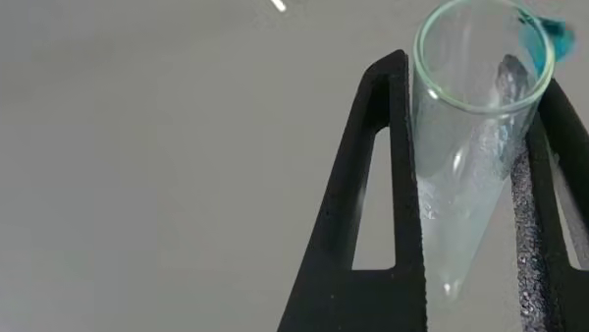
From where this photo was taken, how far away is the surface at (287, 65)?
roughly 43 cm
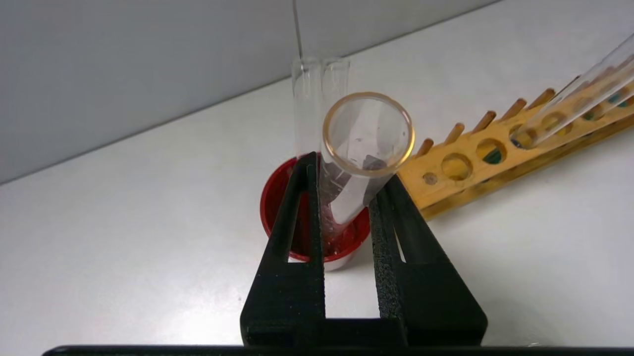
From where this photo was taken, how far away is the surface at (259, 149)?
roughly 35 cm
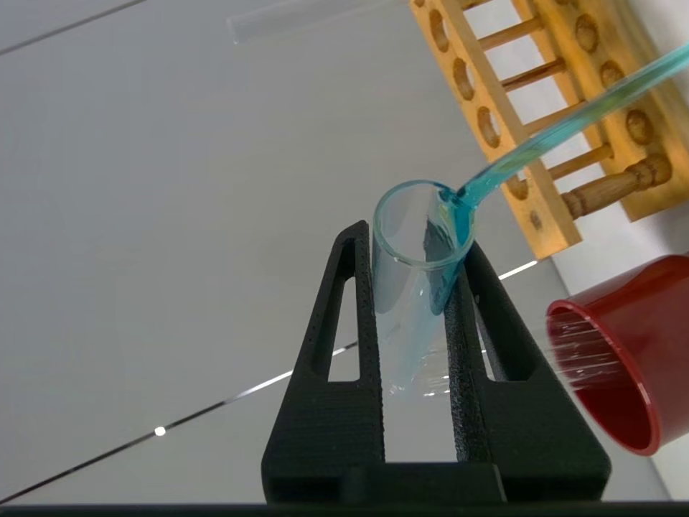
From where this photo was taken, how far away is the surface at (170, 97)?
roughly 45 cm
